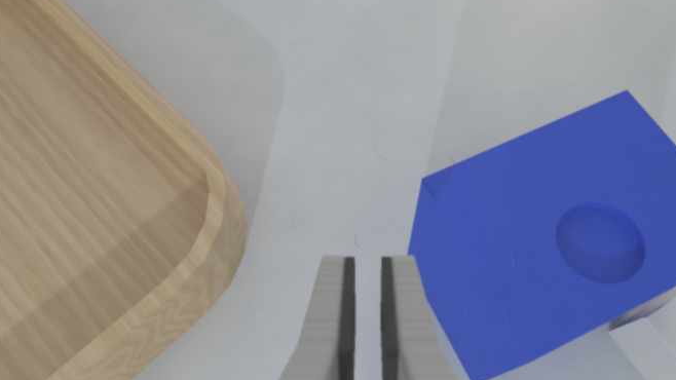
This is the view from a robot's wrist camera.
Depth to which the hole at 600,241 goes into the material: 0.3 cm
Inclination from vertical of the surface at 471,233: 90°
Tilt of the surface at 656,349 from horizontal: 90°
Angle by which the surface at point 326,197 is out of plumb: 90°
